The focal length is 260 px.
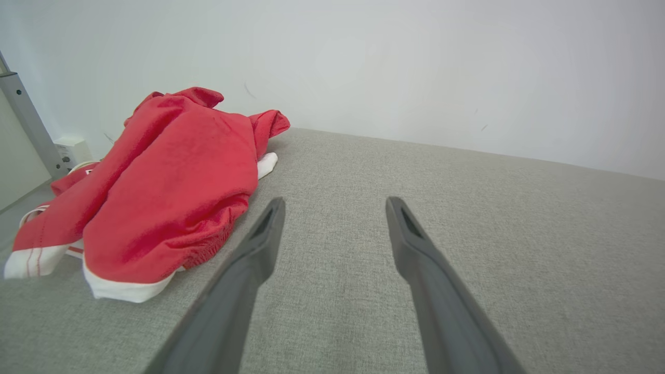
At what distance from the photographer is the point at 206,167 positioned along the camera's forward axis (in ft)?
0.717

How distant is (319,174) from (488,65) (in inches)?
17.53

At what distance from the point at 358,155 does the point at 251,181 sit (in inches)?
6.65

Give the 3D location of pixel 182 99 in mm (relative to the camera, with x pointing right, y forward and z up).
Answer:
(-149, 253, 81)

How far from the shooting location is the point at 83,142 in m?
0.703

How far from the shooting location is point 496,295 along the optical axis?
0.188 m

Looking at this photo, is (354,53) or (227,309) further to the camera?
(354,53)

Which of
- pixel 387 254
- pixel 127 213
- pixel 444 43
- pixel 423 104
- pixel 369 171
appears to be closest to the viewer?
pixel 127 213

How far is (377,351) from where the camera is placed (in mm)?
158

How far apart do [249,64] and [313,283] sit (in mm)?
523

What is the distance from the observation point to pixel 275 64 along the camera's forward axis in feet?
1.809

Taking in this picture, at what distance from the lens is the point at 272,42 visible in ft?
1.742

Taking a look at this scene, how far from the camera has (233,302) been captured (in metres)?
0.066

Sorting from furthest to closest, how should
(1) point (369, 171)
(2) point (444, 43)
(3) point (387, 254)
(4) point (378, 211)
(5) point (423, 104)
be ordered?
(5) point (423, 104) > (2) point (444, 43) > (1) point (369, 171) > (4) point (378, 211) > (3) point (387, 254)

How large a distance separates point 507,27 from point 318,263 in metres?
0.562

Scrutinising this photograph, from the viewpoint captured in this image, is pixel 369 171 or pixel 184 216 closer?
pixel 184 216

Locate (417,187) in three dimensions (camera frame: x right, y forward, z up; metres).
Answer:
(0.100, 0.292, -0.008)

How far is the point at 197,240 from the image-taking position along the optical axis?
17.9cm

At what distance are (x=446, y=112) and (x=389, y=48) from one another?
0.184 meters

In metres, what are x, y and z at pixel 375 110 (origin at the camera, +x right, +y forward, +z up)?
(0.100, 0.572, 0.156)

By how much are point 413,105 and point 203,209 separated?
49.3 centimetres

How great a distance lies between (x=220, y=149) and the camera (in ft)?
0.791
